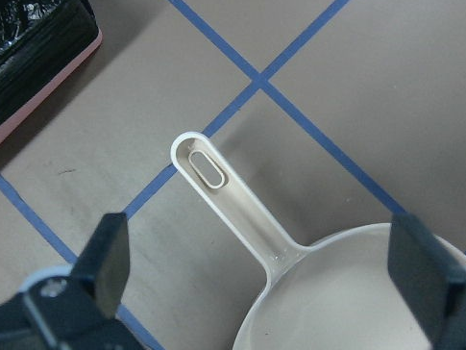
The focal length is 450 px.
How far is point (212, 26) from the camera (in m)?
0.352
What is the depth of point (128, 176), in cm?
34.4
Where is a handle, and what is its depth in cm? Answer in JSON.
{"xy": [198, 161], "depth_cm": 34.4}
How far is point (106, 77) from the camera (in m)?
0.351
